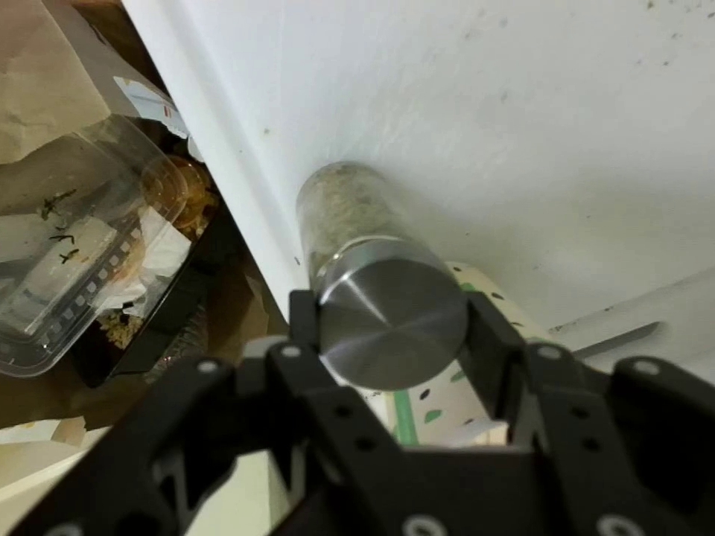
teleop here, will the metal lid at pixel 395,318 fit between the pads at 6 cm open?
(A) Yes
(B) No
(A)
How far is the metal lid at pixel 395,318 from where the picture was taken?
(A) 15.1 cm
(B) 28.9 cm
(A)
